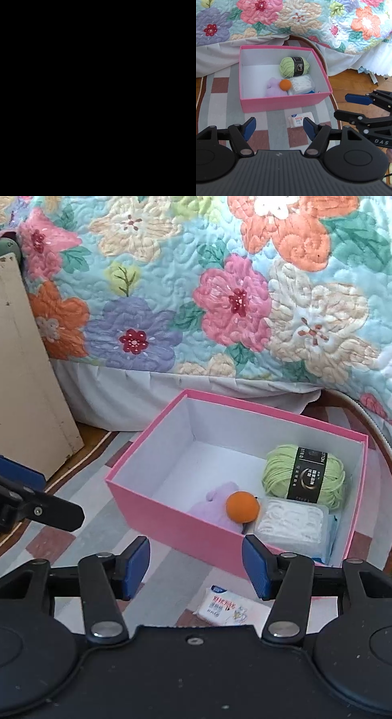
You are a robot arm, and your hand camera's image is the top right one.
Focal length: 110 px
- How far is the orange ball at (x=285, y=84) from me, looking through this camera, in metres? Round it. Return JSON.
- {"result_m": 0.37}
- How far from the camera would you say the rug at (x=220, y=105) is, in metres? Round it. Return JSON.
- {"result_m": 0.35}
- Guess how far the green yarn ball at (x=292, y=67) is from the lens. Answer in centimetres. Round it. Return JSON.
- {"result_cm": 40}
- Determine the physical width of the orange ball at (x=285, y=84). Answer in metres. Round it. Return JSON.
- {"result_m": 0.04}
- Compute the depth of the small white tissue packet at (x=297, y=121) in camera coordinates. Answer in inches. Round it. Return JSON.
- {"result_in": 14}
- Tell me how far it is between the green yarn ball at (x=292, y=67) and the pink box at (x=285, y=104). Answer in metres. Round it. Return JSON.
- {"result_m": 0.15}
